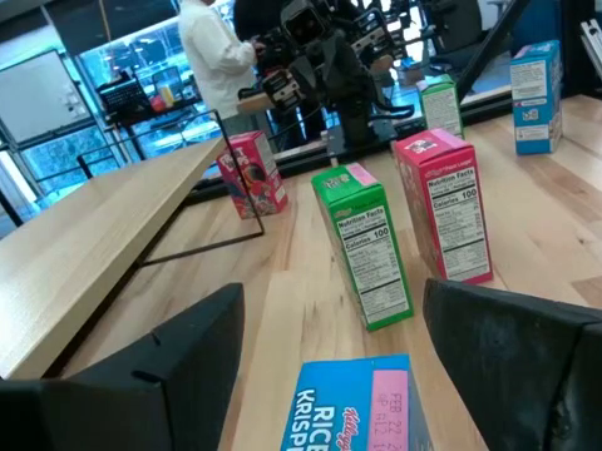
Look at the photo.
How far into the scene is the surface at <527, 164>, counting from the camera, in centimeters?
52.0
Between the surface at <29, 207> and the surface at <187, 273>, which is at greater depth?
surface at <29, 207>
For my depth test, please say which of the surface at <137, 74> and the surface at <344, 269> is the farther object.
surface at <137, 74>
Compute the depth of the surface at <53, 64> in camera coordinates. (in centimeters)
414.0
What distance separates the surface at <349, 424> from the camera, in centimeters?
13.2
